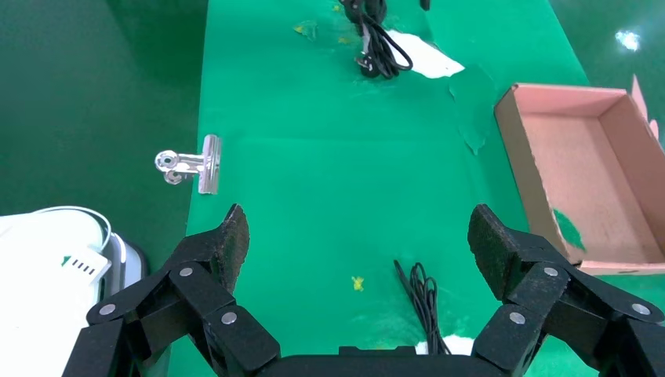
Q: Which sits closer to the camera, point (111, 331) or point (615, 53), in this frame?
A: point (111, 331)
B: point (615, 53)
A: A
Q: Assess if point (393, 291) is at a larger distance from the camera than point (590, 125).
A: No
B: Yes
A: A
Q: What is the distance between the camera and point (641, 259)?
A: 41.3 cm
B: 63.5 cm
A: A
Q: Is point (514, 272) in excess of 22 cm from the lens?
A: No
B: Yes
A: A
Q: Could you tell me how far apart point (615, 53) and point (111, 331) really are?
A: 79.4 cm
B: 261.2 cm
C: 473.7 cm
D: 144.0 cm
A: A
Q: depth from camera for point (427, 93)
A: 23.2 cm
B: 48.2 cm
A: B
